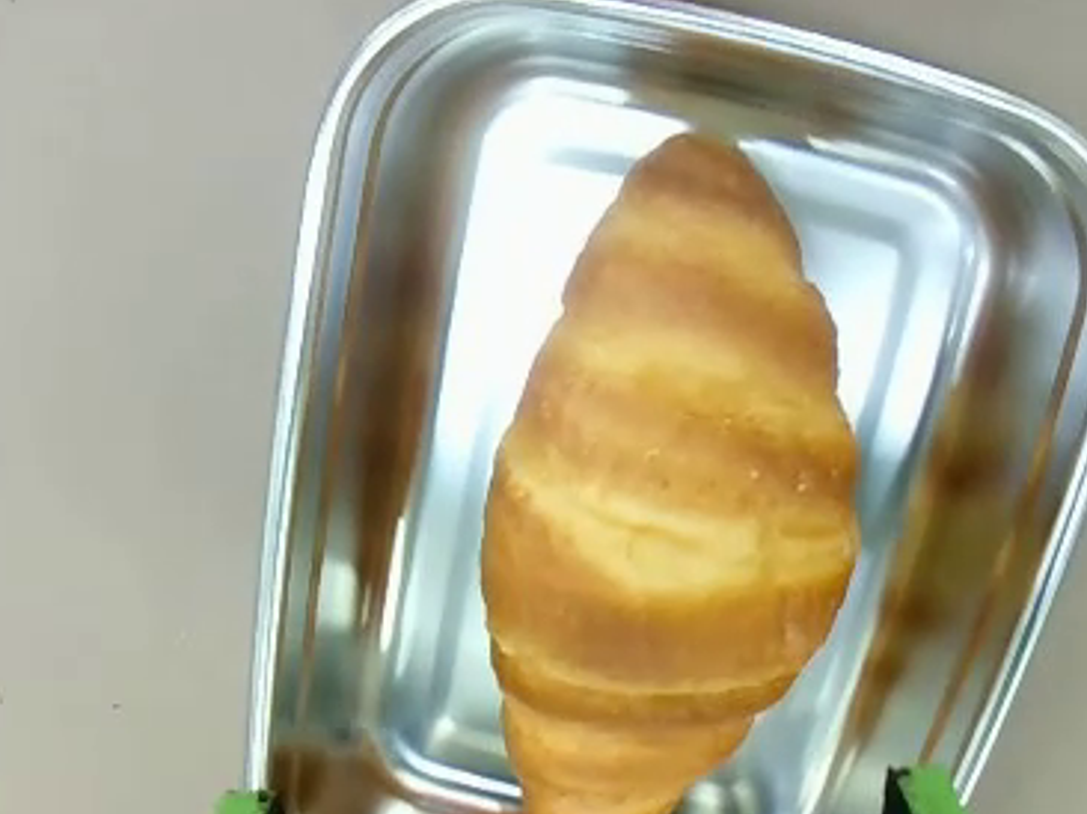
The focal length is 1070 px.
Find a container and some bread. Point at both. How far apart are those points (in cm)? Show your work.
Container: at (966, 239), depth ≈ 18.8 cm
Bread: at (669, 533), depth ≈ 17.3 cm
Gap across the image ≈ 8.2 cm
Depth gap = 18.8 - 17.3 = 1.5 cm
Total distance = √(gap across the image² + depth gap²) = √(8.2² + 1.5²) = 8.3 cm
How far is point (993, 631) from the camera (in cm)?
17.2
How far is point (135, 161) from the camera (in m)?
0.210
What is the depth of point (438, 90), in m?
0.175
